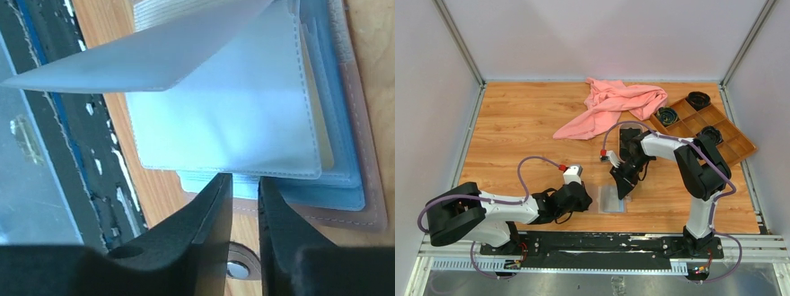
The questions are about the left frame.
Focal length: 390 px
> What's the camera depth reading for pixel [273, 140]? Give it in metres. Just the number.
0.134
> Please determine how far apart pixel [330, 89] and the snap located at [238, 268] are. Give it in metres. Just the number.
0.118
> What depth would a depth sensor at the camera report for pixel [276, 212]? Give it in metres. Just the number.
0.100
